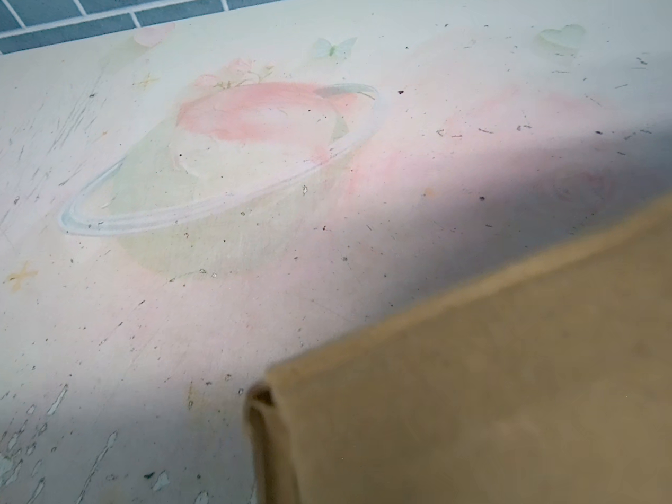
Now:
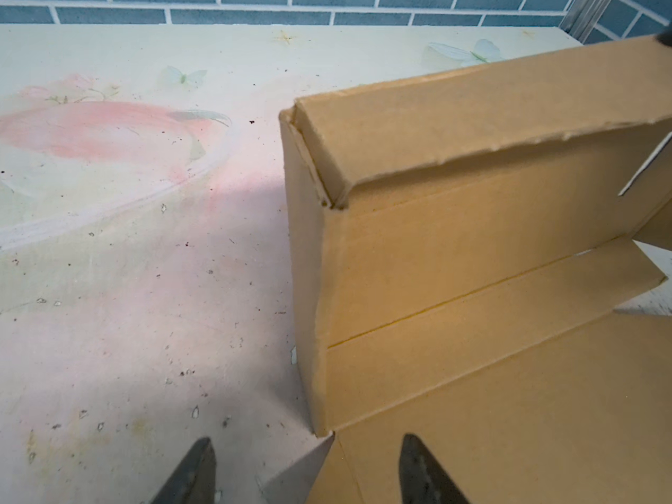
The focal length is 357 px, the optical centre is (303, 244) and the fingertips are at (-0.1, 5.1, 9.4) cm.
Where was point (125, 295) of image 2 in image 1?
[266, 274]
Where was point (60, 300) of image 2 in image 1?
[216, 272]
